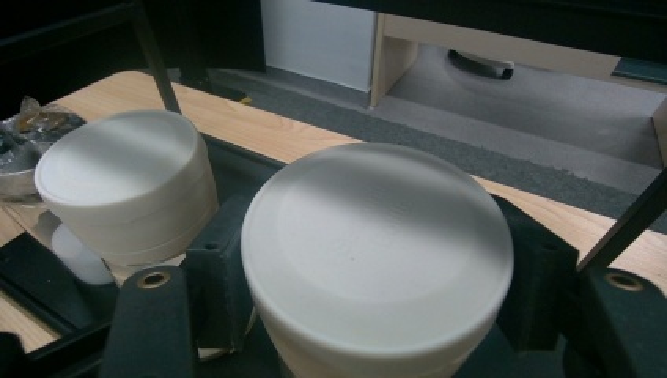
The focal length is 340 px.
### For this image, determine the depth of the surface at 21,322. I need it in mm. Reply in plain English.
Approximately 239 mm.

### Distance, the surface at 120,151 to the surface at 538,237 in mm? Reply in plain English.
Best guess: 140 mm.

### Let me know the depth of the surface at 589,300. I need it in mm. Reply in plain English.
61 mm.

### Of the surface at 93,216 and the surface at 521,311, which has the smaller depth? Reply in plain English.
The surface at 521,311 is nearer the lens.

### How far is the surface at 120,151 beyond the surface at 538,237 as seen from the camera in mm? Reply in plain English.
57 mm.

### What's the z-distance of the surface at 348,161 from the camera in mm? Reply in plain English.
That's 91 mm.

